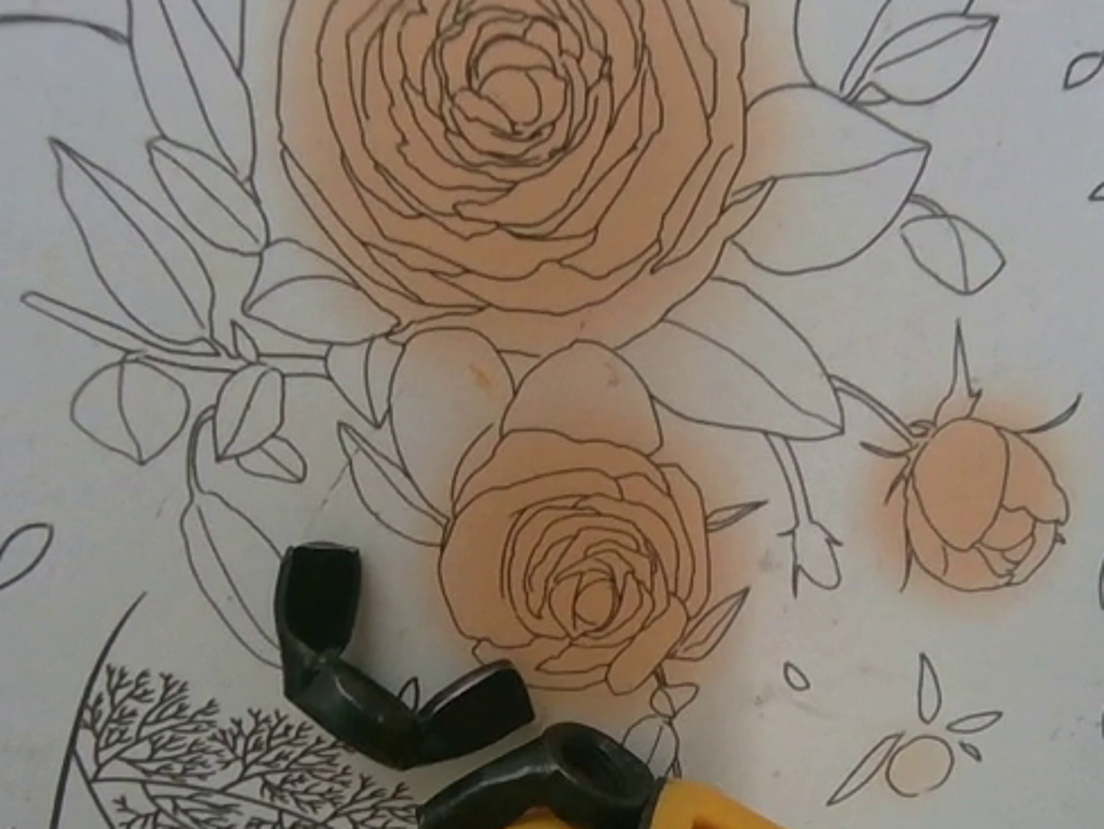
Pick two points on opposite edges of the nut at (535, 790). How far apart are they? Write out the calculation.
Physical size ≈ 1.9 cm
Edge pixels: (460, 778), (649, 810)
Size in pixels = √((649 - 460)² + (810 - 778)²) = 192 px
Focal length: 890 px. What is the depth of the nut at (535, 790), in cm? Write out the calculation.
Depth = focal length × physical size / size in pixels = 890 × 1.9 / 192 = 8.8 cm
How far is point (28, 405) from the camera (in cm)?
7.6
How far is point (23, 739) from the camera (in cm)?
8.5
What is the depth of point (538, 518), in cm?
8.3
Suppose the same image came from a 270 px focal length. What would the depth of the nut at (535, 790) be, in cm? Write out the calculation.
Depth = focal length × physical size / size in pixels = 270 × 1.9 / 192 = 2.7 cm
